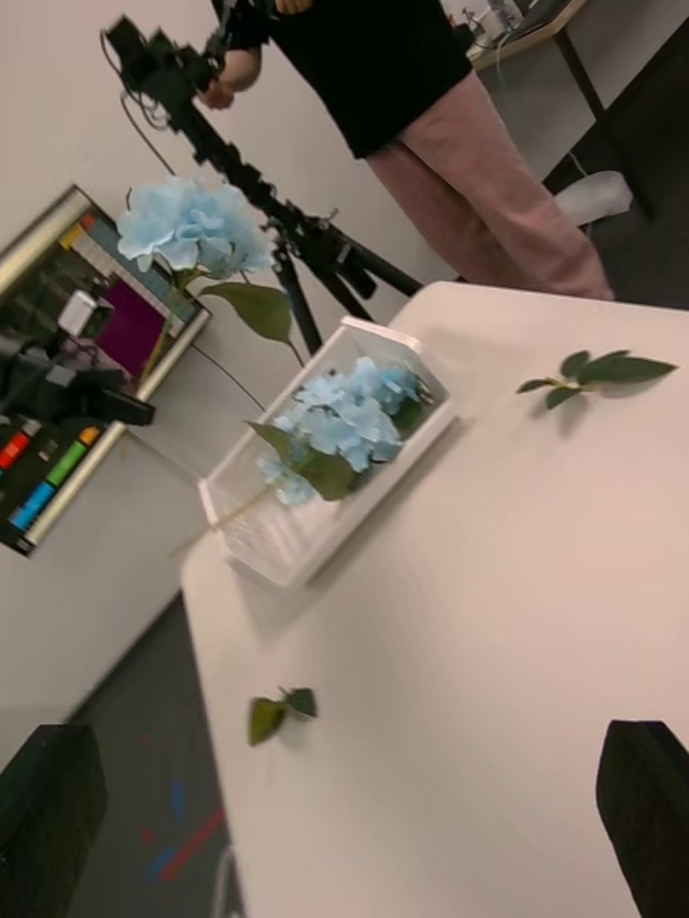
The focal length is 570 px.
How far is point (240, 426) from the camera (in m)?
2.47
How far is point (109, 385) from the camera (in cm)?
59.4
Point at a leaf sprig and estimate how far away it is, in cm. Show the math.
Location: (264, 719)
Endpoints: (248, 725), (313, 694)
Apparent span = sqrt((313 - 248)**2 + (725 - 694)**2) = 72 px
Real span ~ 7.7 cm
Depth = focal length * real span / apparent span = 570 * 7.7 / 72 = 61.0 cm
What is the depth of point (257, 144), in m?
2.17
